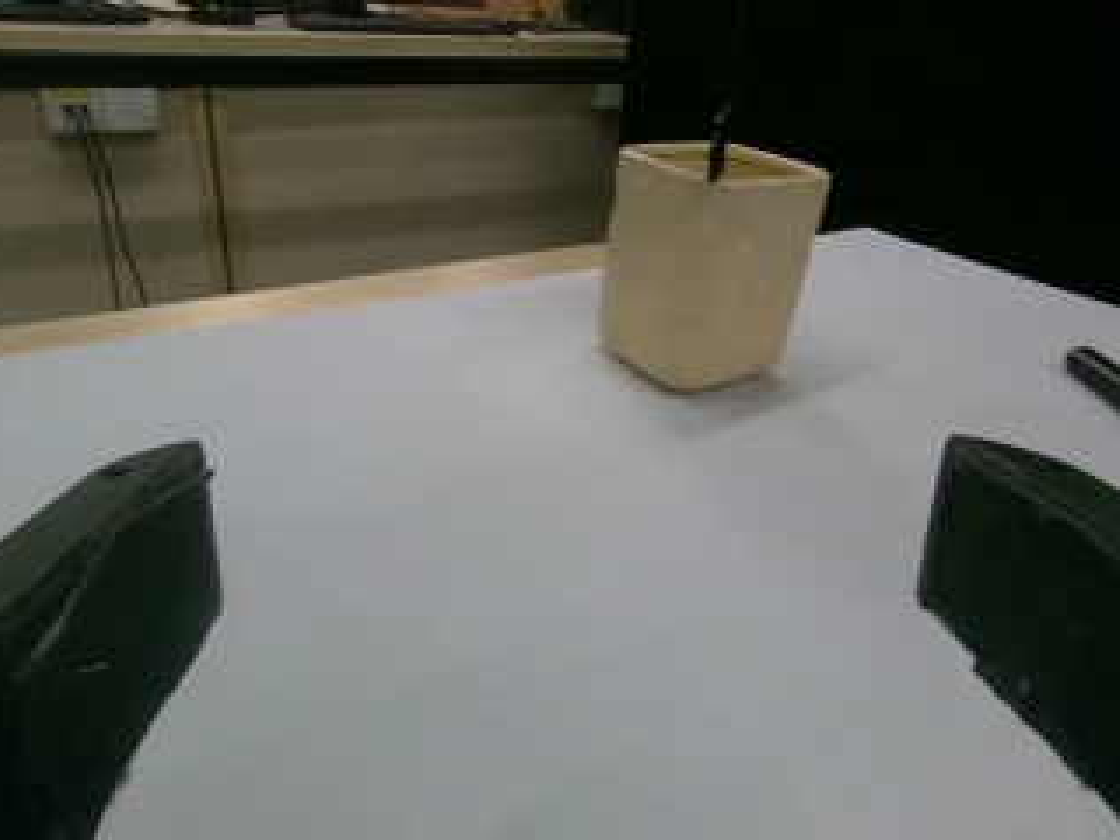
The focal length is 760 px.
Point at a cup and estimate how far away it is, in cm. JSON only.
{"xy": [712, 264], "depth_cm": 34.6}
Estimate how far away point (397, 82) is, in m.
1.135
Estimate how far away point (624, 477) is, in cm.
32.1
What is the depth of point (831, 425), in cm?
37.1
